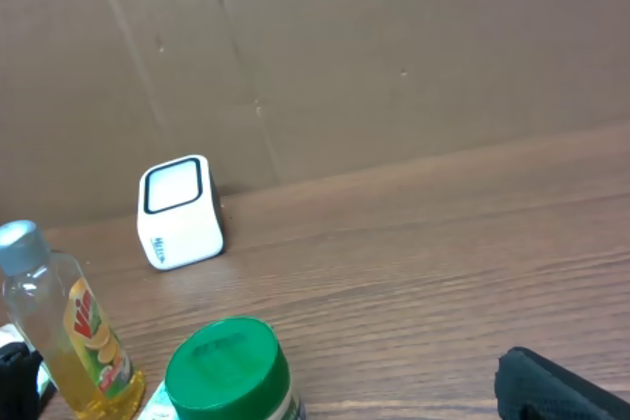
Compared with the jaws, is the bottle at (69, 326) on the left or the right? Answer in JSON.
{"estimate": "left"}
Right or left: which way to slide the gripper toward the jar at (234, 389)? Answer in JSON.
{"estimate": "left"}
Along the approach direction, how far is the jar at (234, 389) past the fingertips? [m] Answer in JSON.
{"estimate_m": 0.098}
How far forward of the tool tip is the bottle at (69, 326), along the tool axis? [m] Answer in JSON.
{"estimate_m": 0.170}
